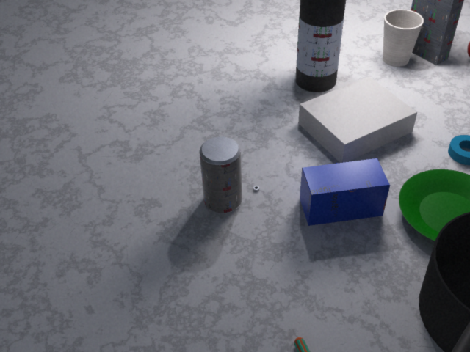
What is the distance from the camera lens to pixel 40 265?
92.3 cm

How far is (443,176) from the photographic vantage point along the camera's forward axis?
101.6 centimetres

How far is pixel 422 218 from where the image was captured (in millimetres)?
966

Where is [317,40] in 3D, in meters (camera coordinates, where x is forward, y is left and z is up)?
(1.138, -0.162, 0.265)

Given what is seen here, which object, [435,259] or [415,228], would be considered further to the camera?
[415,228]

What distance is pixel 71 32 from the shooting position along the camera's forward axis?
142.0 centimetres

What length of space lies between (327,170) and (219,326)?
30.7 cm

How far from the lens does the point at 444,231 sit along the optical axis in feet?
2.672

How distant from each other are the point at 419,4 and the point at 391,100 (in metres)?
0.269

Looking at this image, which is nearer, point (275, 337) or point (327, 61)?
point (275, 337)

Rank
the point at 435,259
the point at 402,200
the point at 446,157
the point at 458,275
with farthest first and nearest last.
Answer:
the point at 446,157 > the point at 402,200 > the point at 458,275 > the point at 435,259

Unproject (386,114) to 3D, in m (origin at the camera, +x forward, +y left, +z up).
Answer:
(1.089, -0.284, 0.115)

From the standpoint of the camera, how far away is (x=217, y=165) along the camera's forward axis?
906 millimetres

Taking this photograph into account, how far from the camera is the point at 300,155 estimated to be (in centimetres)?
108.9

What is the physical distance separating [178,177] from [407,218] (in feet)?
1.325

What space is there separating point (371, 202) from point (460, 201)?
169 mm

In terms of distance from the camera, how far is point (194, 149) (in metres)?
1.108
